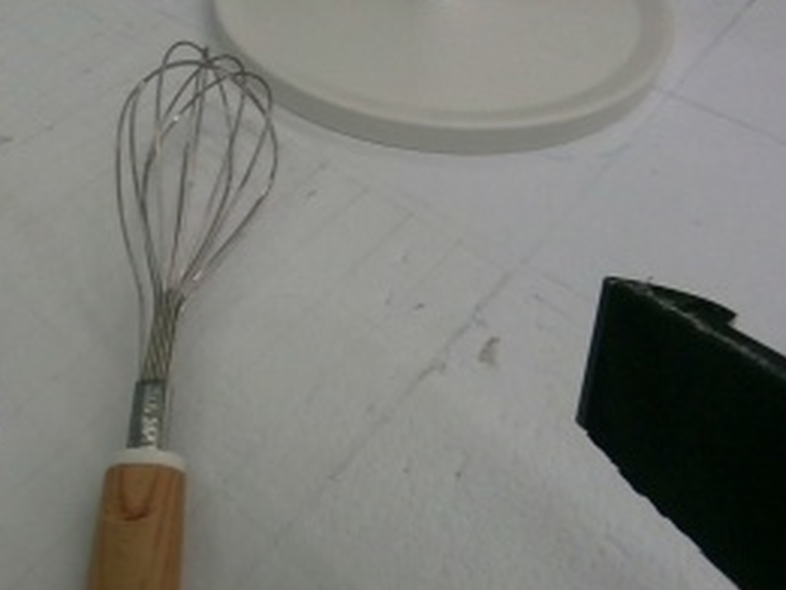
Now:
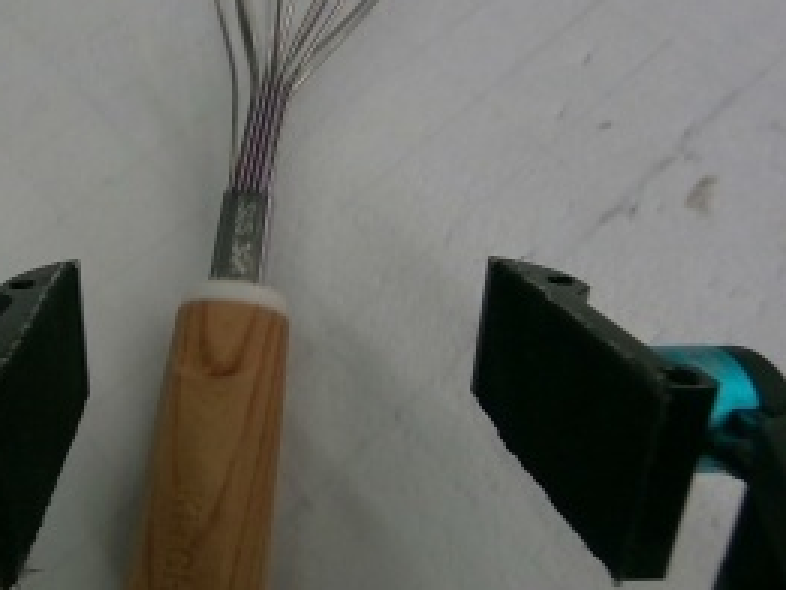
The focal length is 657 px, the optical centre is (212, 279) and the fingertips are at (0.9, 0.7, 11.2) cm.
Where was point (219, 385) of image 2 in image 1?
[133, 526]
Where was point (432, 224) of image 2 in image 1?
[297, 391]
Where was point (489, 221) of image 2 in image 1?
[338, 385]
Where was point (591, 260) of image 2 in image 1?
[414, 407]
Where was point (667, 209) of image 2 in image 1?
[466, 364]
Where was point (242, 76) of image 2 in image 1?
[147, 297]
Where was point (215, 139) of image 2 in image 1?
[132, 342]
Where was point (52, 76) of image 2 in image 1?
[9, 301]
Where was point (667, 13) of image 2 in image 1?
[458, 220]
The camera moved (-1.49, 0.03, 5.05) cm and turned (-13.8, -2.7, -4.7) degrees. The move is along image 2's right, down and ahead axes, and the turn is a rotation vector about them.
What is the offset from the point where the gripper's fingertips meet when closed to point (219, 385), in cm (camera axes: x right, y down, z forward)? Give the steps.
In image 1: (133, 526)
Lens distortion: small
Without the rotation = (133, 526) rotated by (13.8, 2.7, 4.7) degrees = (155, 351)
Disparity in x = 155 - 219 = -64 px
Pixels from centre = 155 - 212 = -57 px
Depth = (focal length * move right - pixels from centre * move ahead) / disparity = (657 * (-1.49) - (-57) * 5.05) / (-64) = (-978.93 - (-287.85)) / (-64) = -691.08 / (-64) = 10.8 cm
Right of the camera = (x - centre x) * depth / focal length = (219 - 212) * 10.8 / 657 = 0.1 cm
Down from the camera = (y - centre y) * depth / focal length = (385 - 279) * 10.8 / 657 = 1.7 cm
Offset = (right, down, depth) - fingertips = (0.1, 1.7, 10.8) - (0.9, 0.7, 11.2) = (-0.8, 1.0, -0.4) cm
If I closed now, would that point be between the fingertips? yes
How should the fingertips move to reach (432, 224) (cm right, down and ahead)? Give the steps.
In image 1: (297, 391)
Lens distortion: small
Without the rotation = (297, 391) rotated by (13.8, 2.7, 4.7) degrees = (325, 240)
Disparity in x = 325 - 432 = -107 px
Pixels from centre = 325 - 212 = 113 px
Depth = (focal length * move right - pixels from centre * move ahead) / disparity = (657 * (-1.49) - 113 * 5.05) / (-107) = (-978.93 - 570.65) / (-107) = -1549.58 / (-107) = 14.5 cm
Right of the camera = (x - centre x) * depth / focal length = (432 - 212) * 14.5 / 657 = 4.9 cm
Down from the camera = (y - centre y) * depth / focal length = (224 - 279) * 14.5 / 657 = -1.2 cm
Offset = (right, down, depth) - fingertips = (4.9, -1.2, 14.5) - (0.9, 0.7, 11.2) = (4.0, -1.9, 3.3) cm
If I closed now, would that point be between the fingertips? no
